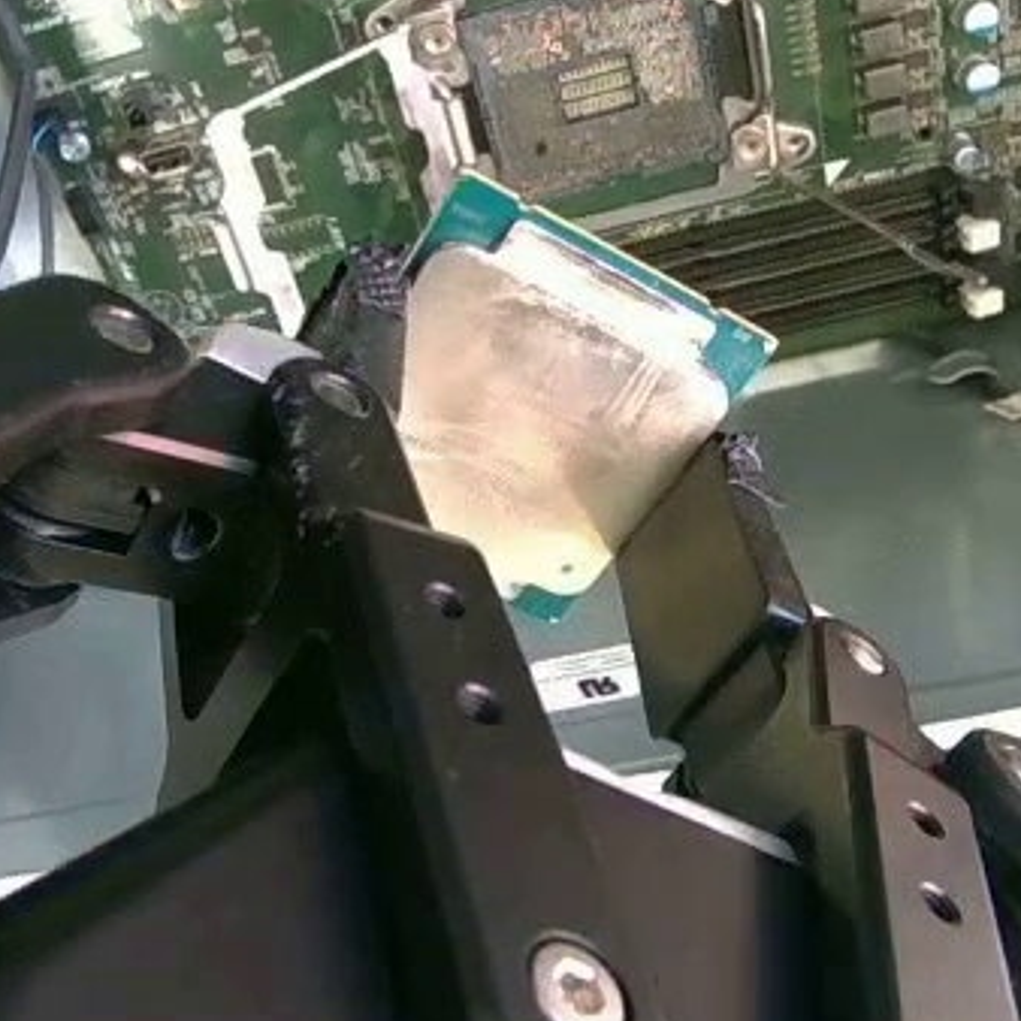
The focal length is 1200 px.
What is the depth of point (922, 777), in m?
0.099
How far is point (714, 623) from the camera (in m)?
0.131
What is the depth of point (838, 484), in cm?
30.2
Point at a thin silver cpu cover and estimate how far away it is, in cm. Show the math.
Pixel: (569, 376)
Edges: (408, 308), (666, 487)
Apparent size = sqrt((666 - 408)^2 + (487 - 308)^2) = 314 px
Physical size: about 3.9 cm
Depth = focal length * physical size / apparent size = 1200 * 3.9 / 314 = 14.9 cm
